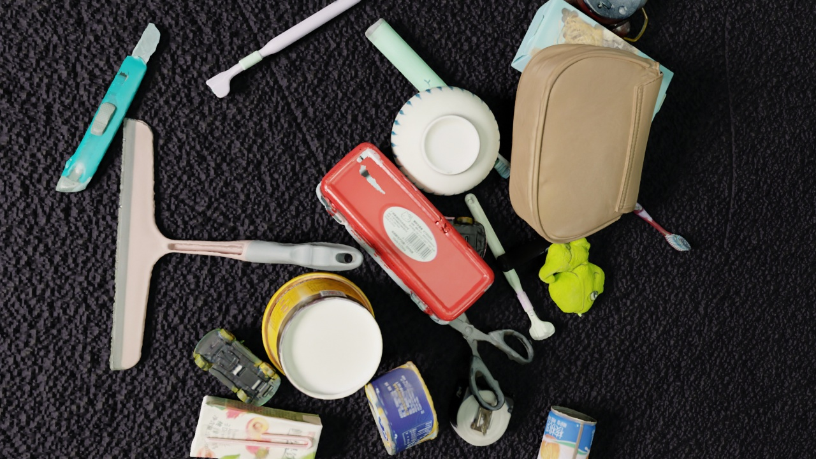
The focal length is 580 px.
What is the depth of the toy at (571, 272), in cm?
67.3
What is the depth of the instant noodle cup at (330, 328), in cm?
57.2
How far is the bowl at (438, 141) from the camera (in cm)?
60.7
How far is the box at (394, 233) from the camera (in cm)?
60.4
